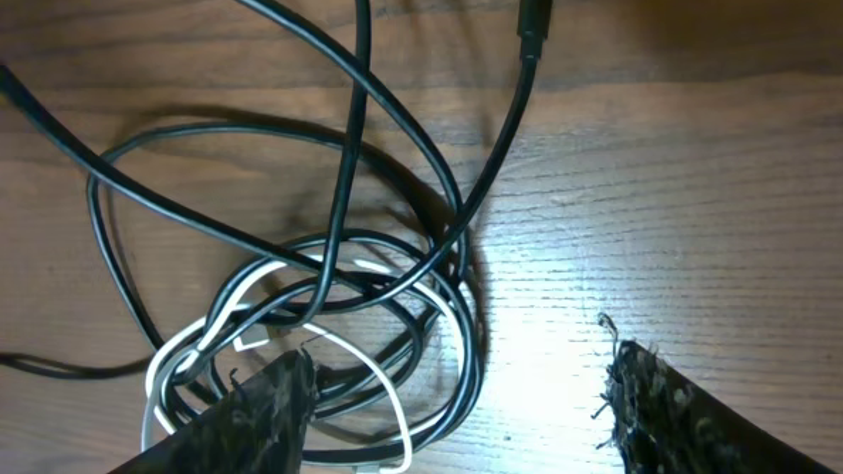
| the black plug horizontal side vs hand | right |
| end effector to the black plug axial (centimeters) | 8.5 |
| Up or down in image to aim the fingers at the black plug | up |
